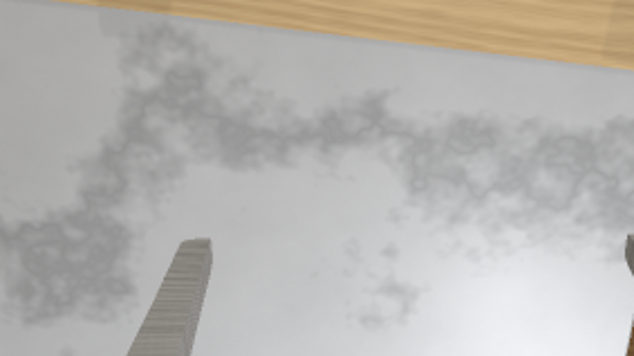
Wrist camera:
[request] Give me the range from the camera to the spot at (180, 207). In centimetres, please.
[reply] ~48.3 centimetres
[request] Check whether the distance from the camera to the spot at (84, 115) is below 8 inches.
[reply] no
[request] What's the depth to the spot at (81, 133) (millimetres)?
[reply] ~460 millimetres
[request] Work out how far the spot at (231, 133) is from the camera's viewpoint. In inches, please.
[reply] ~18.1 inches
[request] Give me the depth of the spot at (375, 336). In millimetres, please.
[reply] ~530 millimetres
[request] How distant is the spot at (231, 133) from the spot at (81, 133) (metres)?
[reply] ~0.080 metres
